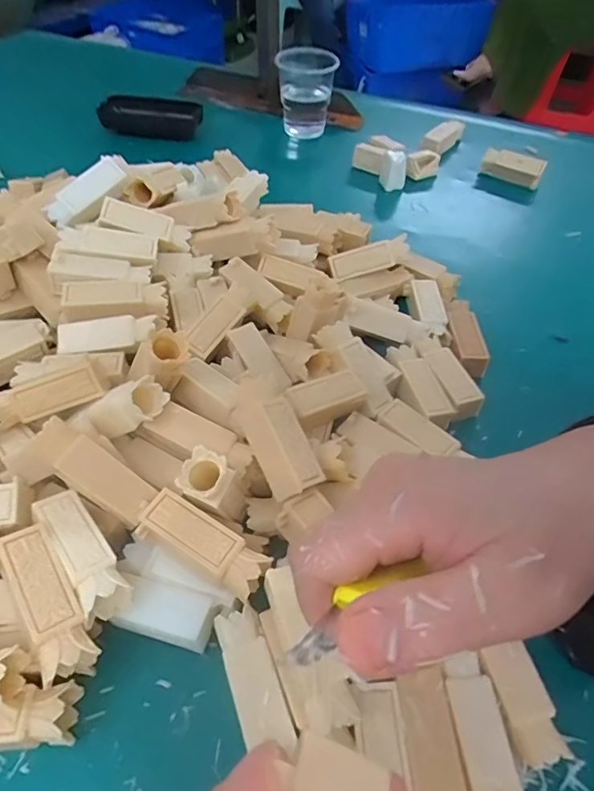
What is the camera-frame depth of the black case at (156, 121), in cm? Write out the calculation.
Edges: (96, 111), (201, 123)
True span parallel to the image plane: about 11.9 cm
Apparent span = sqrt((201 - 96)^2 + (123 - 111)^2) = 106 px
Focal length: about 500 px
Depth = focal length * true span / apparent span = 500 * 11.9 / 106 = 56.1 cm
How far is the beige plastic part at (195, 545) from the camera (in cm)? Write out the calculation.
Edges: (144, 506), (258, 581)
True span parallel to the image plane: about 6.4 cm
Apparent span = sqrt((258 - 144)^2 + (581 - 506)^2) = 136 px
Depth = focal length * true span / apparent span = 500 * 6.4 / 136 = 23.5 cm
